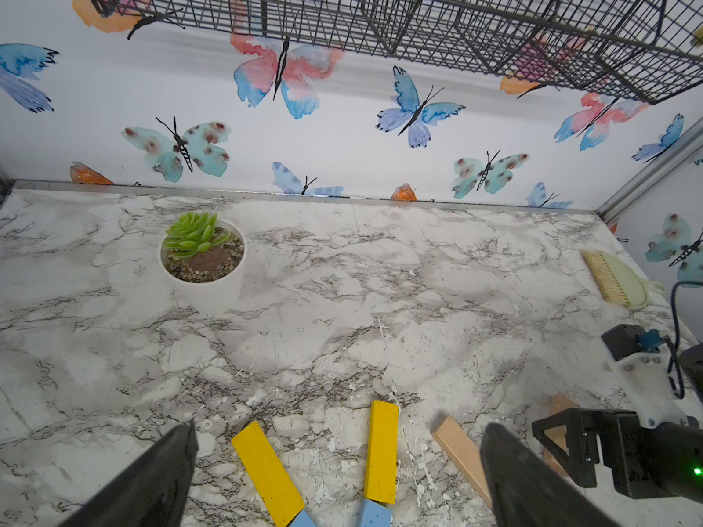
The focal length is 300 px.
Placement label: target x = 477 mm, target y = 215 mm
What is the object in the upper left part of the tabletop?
It is a small green succulent plant in a white pot.

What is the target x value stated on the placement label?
The target x value is 477 mm.

Based on this photo, what's the distance between the succulent pot at (204, 260) and the spot at (31, 491)? Measure in mm. Roughly is fine.
approx 240 millimetres

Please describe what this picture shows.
The picture shows a marble-patterned tabletop holding a potted succulent, yellow and blue pieces, wooden-coloured blocks and a brush, with dark gripper fingers at the lower edge, part of another robotic gripper at the right, and a butterfly-patterned wall behind.

What is the direct line distance between the yellow bars at (266, 471) and the spot at (346, 314)? Measure in mm. Roughly is fine.
Best guess: 197 millimetres.

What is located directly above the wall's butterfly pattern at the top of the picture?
A black wire mesh rack or basket is located there.

